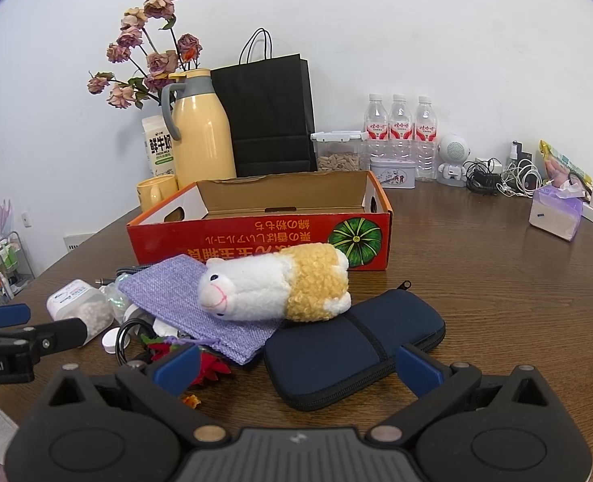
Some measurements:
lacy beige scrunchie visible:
No
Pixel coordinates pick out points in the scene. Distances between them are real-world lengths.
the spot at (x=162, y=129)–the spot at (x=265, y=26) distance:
40.0 cm
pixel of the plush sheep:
(x=274, y=286)
